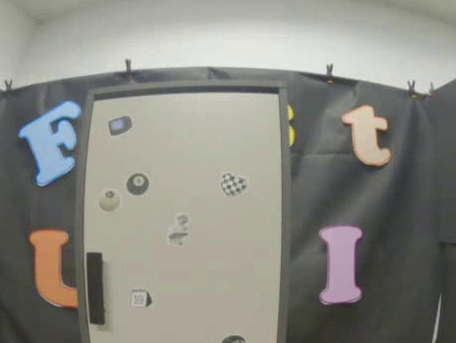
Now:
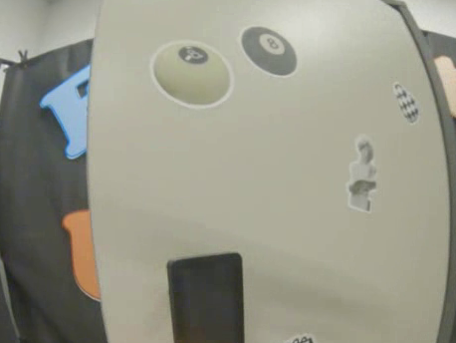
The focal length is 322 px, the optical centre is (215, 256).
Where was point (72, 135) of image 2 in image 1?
[42, 165]
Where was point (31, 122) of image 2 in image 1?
[10, 148]
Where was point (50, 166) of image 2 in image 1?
[22, 189]
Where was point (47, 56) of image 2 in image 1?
[28, 89]
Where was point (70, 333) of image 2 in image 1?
[26, 327]
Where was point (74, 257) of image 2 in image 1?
[36, 268]
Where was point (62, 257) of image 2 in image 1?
[26, 267]
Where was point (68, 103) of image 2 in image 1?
[41, 137]
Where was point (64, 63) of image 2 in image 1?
[42, 98]
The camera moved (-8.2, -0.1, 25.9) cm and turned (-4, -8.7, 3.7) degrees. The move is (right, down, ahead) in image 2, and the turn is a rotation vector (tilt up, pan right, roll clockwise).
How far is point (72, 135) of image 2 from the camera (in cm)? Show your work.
Same point in image 1: (42, 165)
Lens distortion: too large to triangulate
Estimated depth ≈ 87.6 cm
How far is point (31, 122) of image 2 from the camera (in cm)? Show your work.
Same point in image 1: (10, 148)
Lens distortion: too large to triangulate
Estimated depth ≈ 86.1 cm
